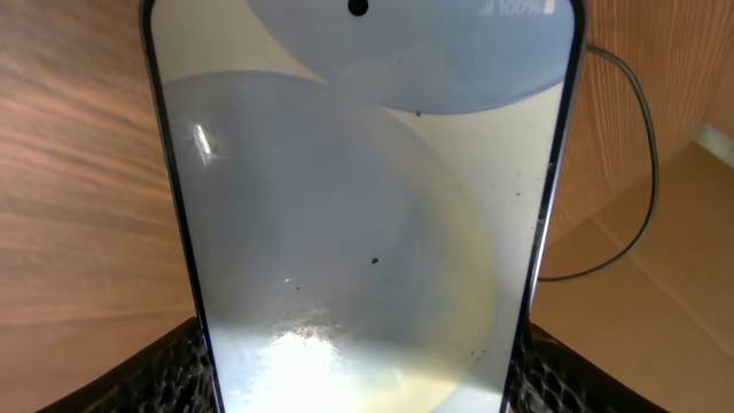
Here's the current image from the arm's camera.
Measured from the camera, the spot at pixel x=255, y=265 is 81 millimetres away.
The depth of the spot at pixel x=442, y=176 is 72 millimetres.
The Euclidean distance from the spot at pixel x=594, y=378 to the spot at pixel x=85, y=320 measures 326 millimetres.
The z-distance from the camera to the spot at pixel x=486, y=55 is 63 millimetres.
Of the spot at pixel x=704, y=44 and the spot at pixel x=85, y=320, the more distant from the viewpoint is the spot at pixel x=704, y=44.
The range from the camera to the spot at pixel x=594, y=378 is 65 millimetres.
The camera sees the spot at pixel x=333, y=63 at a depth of 66 millimetres.
